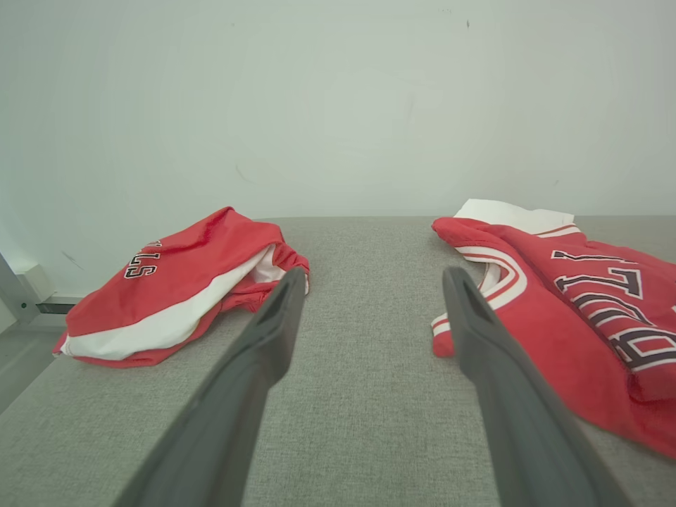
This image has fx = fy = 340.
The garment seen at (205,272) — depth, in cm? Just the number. 29.6
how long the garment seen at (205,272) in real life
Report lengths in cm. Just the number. 20.5
